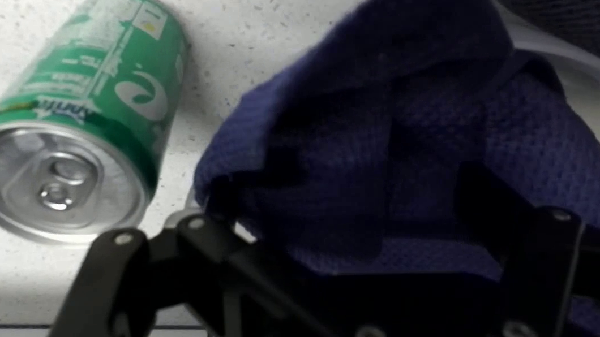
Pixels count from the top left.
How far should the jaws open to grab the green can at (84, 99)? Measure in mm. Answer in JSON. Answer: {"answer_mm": 55}
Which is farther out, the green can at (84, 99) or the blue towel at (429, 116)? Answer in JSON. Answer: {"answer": "blue towel"}
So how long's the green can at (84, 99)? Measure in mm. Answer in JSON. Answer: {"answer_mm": 108}
